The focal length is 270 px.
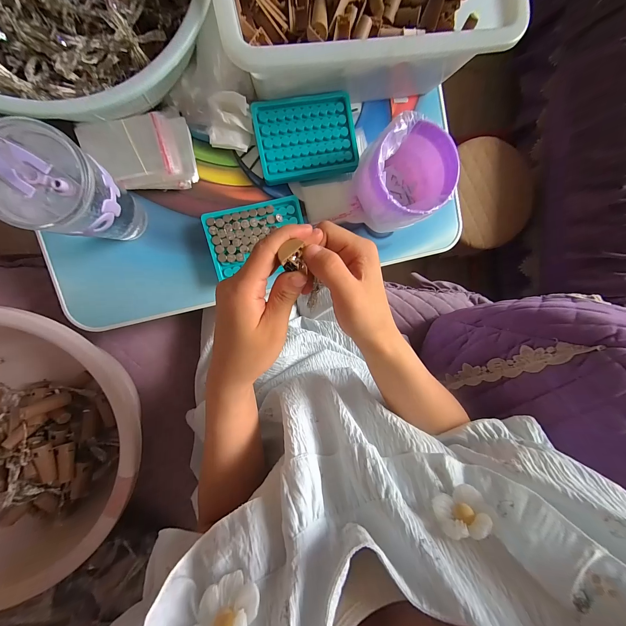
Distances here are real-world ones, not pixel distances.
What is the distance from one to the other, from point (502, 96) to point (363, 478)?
119.6 cm

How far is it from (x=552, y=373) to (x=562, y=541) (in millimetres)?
196

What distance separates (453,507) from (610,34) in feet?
3.171

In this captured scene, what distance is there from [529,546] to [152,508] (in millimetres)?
500

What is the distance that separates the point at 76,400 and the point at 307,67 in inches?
21.44

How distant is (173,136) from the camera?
0.325 m

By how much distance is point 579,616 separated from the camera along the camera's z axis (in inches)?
5.43

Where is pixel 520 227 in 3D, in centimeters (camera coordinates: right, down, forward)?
(55.0, -22.7, 71.5)

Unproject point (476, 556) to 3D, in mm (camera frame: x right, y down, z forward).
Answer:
(103, 153, 169)

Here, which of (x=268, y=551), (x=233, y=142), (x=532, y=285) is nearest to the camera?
(x=268, y=551)

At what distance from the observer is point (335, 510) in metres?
0.215

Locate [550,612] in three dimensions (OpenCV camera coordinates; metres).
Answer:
(0.125, 0.158, 0.142)

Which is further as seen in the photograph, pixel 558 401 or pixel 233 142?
pixel 233 142

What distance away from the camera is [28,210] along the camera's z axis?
22.6cm

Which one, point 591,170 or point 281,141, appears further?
point 591,170

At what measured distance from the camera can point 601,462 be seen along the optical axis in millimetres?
262

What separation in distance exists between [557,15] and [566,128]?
34.1 cm

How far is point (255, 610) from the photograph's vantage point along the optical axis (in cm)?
15.9

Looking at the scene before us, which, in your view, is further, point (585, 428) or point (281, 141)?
point (281, 141)

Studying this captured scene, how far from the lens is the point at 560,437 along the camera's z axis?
0.288 meters

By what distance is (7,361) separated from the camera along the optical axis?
16.24 inches

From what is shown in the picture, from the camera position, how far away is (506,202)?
0.695 meters

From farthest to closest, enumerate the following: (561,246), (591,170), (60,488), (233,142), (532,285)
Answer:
(532,285), (561,246), (591,170), (60,488), (233,142)
